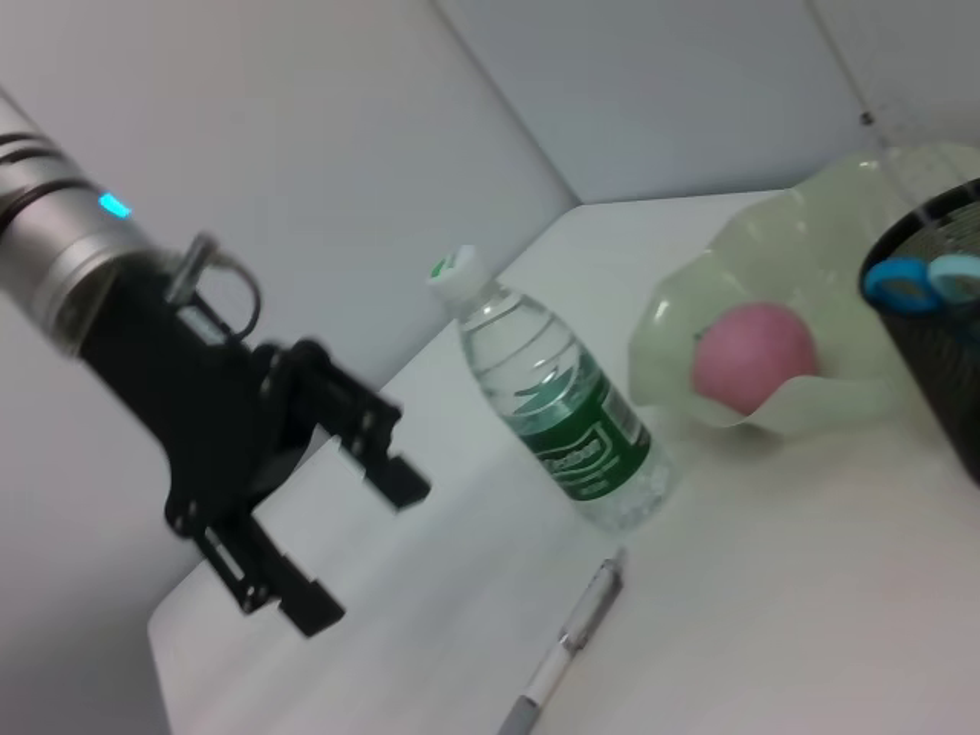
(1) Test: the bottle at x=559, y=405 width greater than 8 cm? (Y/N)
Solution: N
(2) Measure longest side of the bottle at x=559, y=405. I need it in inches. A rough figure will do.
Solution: Maybe 7 in.
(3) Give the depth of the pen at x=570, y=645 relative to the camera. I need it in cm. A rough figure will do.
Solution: The pen at x=570, y=645 sits about 46 cm away.
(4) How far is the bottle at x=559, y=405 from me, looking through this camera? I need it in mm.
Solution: That's 479 mm.
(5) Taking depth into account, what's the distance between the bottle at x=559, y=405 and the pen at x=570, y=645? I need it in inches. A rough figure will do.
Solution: The distance is about 5 in.
